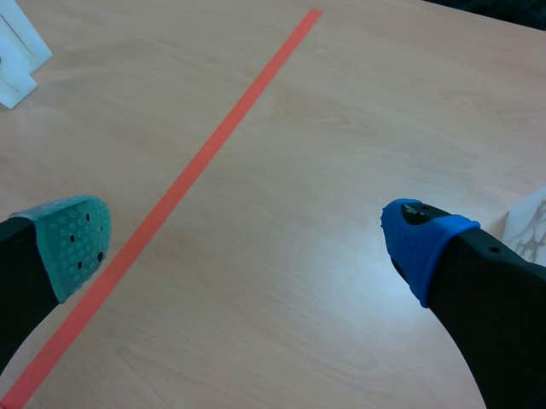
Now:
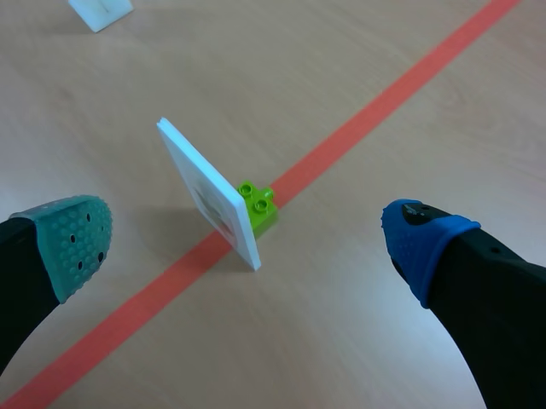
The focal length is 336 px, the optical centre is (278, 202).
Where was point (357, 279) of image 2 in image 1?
[245, 218]
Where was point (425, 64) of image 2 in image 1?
[260, 78]
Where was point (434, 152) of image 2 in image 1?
[276, 131]
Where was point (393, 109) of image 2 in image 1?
[246, 112]
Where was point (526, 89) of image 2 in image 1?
[324, 80]
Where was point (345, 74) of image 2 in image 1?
[209, 97]
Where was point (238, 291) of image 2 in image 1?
[172, 249]
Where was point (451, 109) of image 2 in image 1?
[282, 103]
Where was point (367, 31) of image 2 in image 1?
[218, 65]
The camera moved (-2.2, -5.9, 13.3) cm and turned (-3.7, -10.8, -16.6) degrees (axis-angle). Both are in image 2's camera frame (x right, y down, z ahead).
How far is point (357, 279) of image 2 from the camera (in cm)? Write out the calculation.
Same point in image 1: (245, 218)
Lens distortion: small
Corrected for the turn = (245, 218) rotated by (3.7, 10.8, 16.6) degrees = (308, 196)
Disparity in y = 196 − 279 = -83 px
Pixels from centre = 196 − 202 = -6 px
Depth = (focal length × move down − pixels from centre × move ahead) / disparity = (336 × (-5.9) − (-6) × 13.3) / (-83) = (-1982.4 − (-79.8)) / (-83) = -1902.6 / (-83) = 22.9 cm
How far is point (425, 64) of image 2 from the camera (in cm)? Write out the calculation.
Same point in image 1: (260, 78)
Lens distortion: small
Corrected for the turn = (260, 78) rotated by (3.7, 10.8, 16.6) degrees = (364, 60)
Disparity in x = 364 − 425 = -61 px
Pixels from centre = 364 − 278 = 86 px
Depth = (focal length × move right − pixels from centre × move ahead) / disparity = (336 × (-2.2) − 86 × 13.3) / (-61) = (-739.2 − 1143.8) / (-61) = -1883 / (-61) = 30.9 cm
